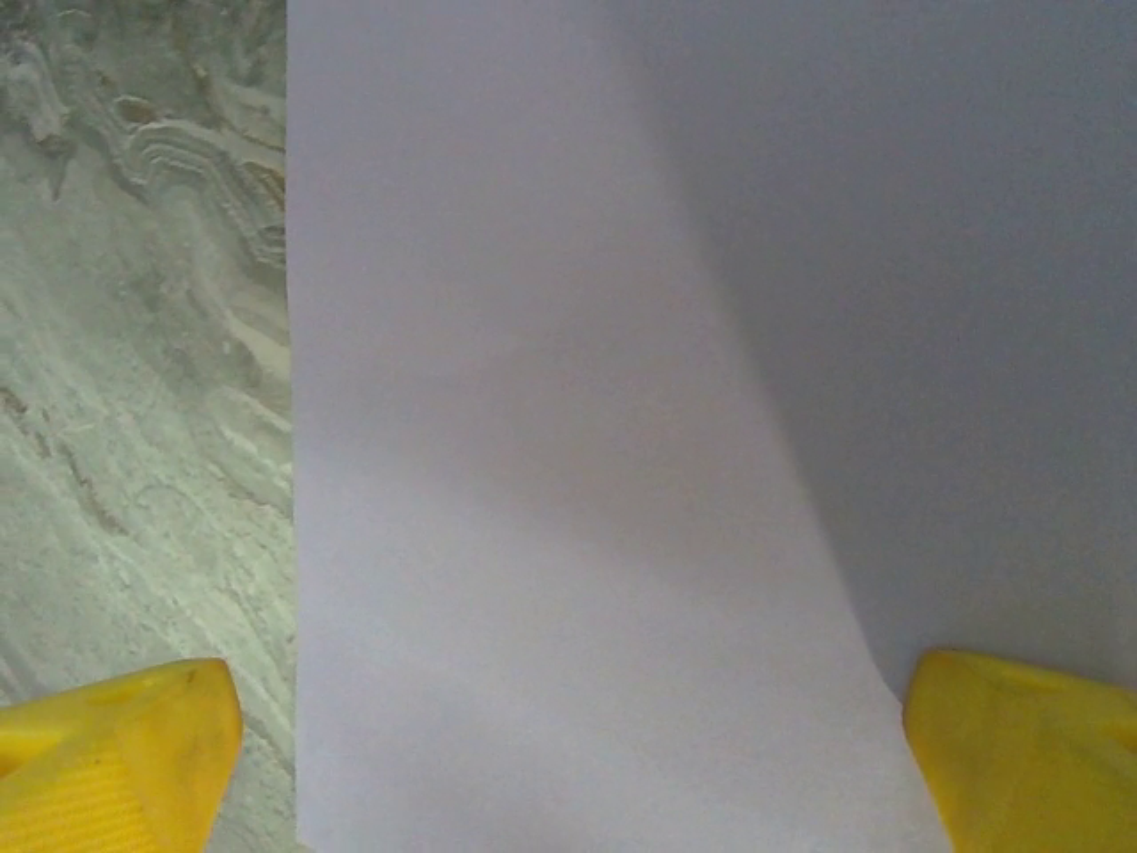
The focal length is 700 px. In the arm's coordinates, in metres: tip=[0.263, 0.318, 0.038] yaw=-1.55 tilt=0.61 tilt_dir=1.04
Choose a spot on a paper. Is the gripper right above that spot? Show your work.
Paper: at (581, 638)
Going straight down, the gripper lands at: (648, 627)
Offset right in the image ~ -0.012 m
Offset up in the image ~ -0.005 m
Image right, in the arm's axes = (cos(yaw), sin(yaw)) = (cos(-1.55), sin(-1.55)) = (0.021, -1.000)
Image up, in the arm's axes = (-sin(yaw), cos(yaw)) = (1.000, 0.021)
Move = offset right * image right + offset up * image up = -0.012 * (0.021, -1.000) + (-0.005) * (1.000, 0.021) = (-0.005, 0.012) m
New position = tip + move = (0.263, 0.318) + (-0.005, 0.012) = (0.258, 0.330) m
Length of the move = sqrt((-0.005)**2 + 0.012**2) = 0.013 m
Lined up (within 0.02 m)? 0.013 < 0.02, so yes
